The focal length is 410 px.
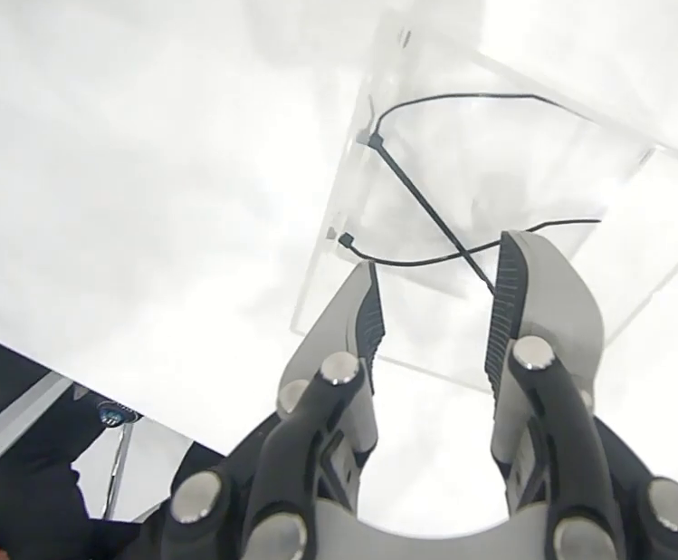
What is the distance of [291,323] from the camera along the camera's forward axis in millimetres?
193

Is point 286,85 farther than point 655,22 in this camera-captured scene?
Yes

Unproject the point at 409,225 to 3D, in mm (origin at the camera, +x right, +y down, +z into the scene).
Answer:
(27, -21, 149)

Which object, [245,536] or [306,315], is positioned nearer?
[245,536]

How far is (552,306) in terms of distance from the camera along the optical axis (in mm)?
83

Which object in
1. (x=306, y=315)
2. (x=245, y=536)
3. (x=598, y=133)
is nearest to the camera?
(x=245, y=536)

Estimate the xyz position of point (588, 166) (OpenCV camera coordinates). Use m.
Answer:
(0.083, -0.038, 0.118)

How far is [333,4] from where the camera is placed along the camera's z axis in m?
0.114

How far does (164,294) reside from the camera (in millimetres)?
200

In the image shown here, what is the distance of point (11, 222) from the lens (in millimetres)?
194

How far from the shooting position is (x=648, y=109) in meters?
0.103

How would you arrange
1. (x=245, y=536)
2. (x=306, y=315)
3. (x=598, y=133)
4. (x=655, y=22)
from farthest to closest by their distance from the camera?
(x=306, y=315)
(x=598, y=133)
(x=655, y=22)
(x=245, y=536)

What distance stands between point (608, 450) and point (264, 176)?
133 mm

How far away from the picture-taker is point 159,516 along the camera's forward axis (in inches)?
33.71

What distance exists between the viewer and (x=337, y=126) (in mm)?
134

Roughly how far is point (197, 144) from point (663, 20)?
0.492 feet

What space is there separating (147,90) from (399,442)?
19.9 centimetres

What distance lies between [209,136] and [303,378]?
98 millimetres

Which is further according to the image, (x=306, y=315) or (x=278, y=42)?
(x=306, y=315)

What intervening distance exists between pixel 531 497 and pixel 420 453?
0.594 feet

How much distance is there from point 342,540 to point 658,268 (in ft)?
0.479

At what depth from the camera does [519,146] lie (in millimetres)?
121

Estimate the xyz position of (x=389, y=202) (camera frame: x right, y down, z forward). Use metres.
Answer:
(0.019, -0.028, 0.146)
